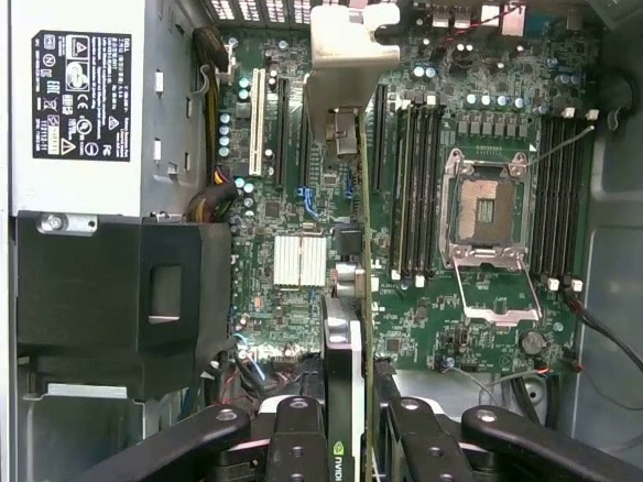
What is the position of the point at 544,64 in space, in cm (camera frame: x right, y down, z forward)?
(19.0, -15.0, 36.6)

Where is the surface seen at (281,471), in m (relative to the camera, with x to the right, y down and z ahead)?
(-0.007, 0.041, 0.076)

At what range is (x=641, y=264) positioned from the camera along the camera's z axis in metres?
0.31

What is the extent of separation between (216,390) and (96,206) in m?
0.21

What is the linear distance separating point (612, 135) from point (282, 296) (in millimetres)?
306

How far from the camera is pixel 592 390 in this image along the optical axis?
35.8 centimetres

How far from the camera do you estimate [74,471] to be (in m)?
0.30

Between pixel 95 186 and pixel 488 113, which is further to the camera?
pixel 488 113

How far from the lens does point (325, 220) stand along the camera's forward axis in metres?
0.37

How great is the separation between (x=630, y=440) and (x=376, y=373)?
0.29 meters

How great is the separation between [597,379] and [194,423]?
37.1cm

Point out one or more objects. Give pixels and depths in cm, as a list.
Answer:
- gpu [345,337]: 13.7 cm

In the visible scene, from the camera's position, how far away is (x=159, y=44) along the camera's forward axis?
0.24m

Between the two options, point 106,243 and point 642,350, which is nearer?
point 106,243

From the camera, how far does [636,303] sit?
0.32 m

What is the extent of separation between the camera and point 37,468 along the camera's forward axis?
0.846 ft

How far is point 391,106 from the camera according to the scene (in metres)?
0.36

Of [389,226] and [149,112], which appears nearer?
[149,112]
